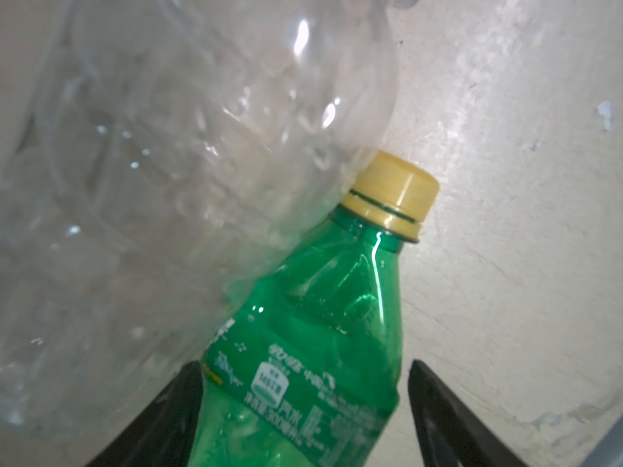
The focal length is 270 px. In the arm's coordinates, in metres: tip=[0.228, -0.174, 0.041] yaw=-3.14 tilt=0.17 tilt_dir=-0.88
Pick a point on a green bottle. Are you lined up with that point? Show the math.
Green bottle: at (302, 362)
Going straight down, the gripper lands at: (302, 374)
Gap right in the image: about 0.001 m
Gap up in the image: about 0.013 m
Image right, in the arm's axes = (cos(yaw), sin(yaw)) = (cos(-3.14), sin(-3.14)) = (-1.000, -0.002)
Image up, in the arm's axes = (-sin(yaw), cos(yaw)) = (0.002, -1.000)
Move = gap right * image right + gap up * image up = 0.001 * (-1.000, -0.002) + 0.013 * (0.002, -1.000) = (-0.001, -0.013) m
Goal = tip + move = (0.228, -0.174) + (-0.001, -0.013) = (0.227, -0.187) m
Length of the move = sqrt((-0.001)^2 + (-0.013)^2) = 0.013 m
Lined up (within 0.02 m)? 0.013 < 0.02, so yes
